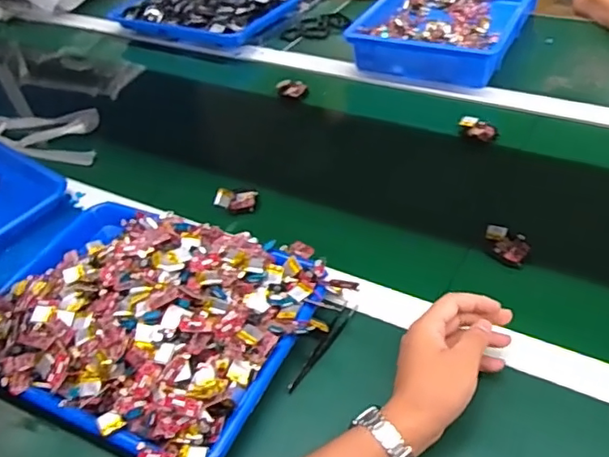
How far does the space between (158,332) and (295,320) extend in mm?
125

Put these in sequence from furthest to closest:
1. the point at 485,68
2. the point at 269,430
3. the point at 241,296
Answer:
the point at 485,68
the point at 241,296
the point at 269,430

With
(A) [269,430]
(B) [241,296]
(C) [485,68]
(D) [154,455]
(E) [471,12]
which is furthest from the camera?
(E) [471,12]

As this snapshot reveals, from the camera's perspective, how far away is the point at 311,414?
0.506 meters

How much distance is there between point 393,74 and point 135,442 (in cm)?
66.5

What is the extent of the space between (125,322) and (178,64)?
721 mm

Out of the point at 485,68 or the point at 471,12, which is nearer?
the point at 485,68

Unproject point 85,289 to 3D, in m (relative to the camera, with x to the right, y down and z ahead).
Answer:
(-0.217, 0.063, 0.567)

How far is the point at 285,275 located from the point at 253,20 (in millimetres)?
626

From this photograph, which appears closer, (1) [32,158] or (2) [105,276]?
(2) [105,276]

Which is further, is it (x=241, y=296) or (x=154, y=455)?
(x=241, y=296)

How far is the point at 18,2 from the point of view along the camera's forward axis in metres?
1.297

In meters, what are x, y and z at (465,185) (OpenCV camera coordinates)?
(0.224, -0.057, 0.777)

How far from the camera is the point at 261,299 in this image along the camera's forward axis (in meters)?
0.556

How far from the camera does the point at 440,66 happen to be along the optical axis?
0.857 m

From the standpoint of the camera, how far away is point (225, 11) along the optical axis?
3.492 feet

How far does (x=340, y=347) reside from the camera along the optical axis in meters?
0.545

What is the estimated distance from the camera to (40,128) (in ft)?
2.925

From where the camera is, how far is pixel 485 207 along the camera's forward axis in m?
0.777

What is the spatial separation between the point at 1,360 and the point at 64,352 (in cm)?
6.4

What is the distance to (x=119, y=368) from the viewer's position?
19.19 inches

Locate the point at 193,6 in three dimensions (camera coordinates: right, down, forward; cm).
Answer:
(-20.1, -40.4, 108.7)

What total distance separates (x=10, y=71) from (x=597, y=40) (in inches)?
49.88
